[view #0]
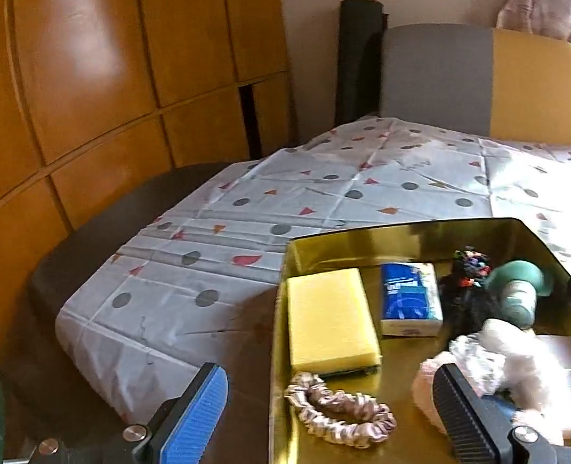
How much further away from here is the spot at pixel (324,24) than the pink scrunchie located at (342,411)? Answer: 102.6 cm
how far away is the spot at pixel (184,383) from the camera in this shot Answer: 26.7 cm
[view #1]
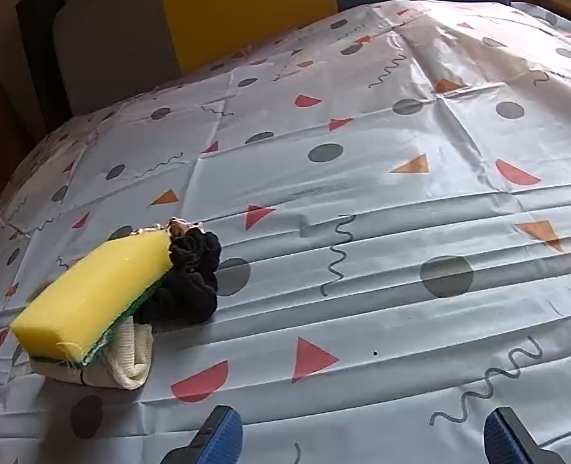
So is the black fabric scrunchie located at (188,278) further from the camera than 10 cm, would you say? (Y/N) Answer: Y
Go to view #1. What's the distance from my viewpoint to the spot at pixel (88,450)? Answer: 18.6 cm
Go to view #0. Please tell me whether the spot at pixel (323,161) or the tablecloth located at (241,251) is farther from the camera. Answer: the spot at pixel (323,161)
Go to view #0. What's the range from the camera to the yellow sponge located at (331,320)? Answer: 26.4 cm
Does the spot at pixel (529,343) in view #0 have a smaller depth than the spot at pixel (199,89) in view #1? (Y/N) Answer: Y
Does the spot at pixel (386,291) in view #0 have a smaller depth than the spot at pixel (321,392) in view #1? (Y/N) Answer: N
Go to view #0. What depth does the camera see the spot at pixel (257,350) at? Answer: 29.1 cm
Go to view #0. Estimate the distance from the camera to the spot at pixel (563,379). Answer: 14.6 cm
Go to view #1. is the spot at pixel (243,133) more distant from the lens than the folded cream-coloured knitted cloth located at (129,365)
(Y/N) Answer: Y
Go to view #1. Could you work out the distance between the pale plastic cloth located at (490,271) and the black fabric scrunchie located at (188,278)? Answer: 17.3 cm
